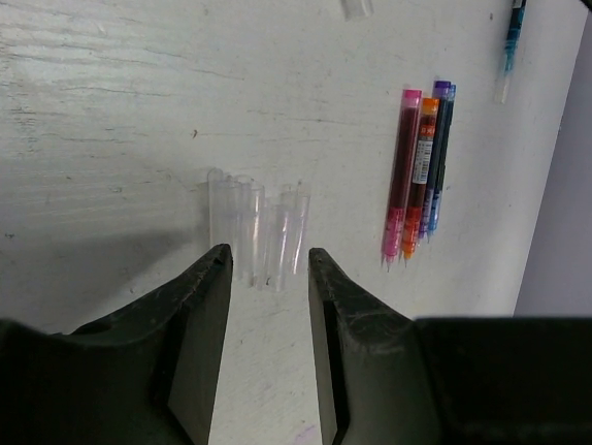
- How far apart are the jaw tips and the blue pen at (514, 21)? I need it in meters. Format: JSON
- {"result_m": 0.348}
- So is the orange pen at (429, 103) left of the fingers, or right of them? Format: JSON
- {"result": "right"}
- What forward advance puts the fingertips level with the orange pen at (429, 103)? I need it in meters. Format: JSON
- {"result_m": 0.145}
